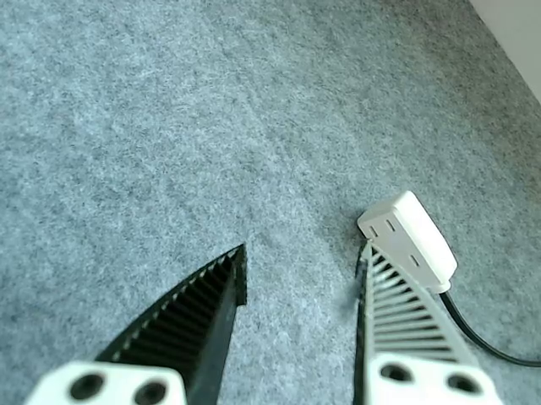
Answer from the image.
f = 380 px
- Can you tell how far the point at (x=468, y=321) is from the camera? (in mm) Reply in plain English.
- Seen from the camera, the point at (x=468, y=321) lies at a depth of 222 millimeters.
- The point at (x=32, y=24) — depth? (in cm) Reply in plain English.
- Seen from the camera, the point at (x=32, y=24) lies at a depth of 18.8 centimeters.
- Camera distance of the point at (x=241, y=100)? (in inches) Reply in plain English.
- The camera sees the point at (x=241, y=100) at a depth of 8.7 inches.
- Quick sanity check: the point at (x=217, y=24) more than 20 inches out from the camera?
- No.
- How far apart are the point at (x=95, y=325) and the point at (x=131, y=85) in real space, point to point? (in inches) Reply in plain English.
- The real-world distance between the point at (x=95, y=325) and the point at (x=131, y=85) is approximately 4.7 inches.
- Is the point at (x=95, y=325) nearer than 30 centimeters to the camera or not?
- Yes.
